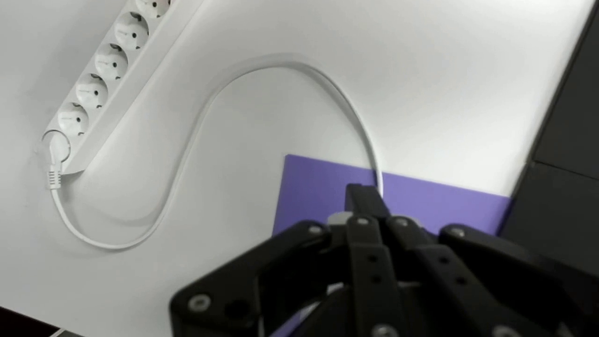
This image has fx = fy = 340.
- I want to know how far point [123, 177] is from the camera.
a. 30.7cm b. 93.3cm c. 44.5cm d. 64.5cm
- c. 44.5cm
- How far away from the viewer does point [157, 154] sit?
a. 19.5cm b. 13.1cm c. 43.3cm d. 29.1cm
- c. 43.3cm
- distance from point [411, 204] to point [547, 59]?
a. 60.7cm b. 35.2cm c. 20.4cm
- c. 20.4cm
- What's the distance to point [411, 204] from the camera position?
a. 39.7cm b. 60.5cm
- a. 39.7cm
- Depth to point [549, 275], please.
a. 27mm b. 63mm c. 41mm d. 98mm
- d. 98mm
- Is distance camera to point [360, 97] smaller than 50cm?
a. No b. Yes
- b. Yes
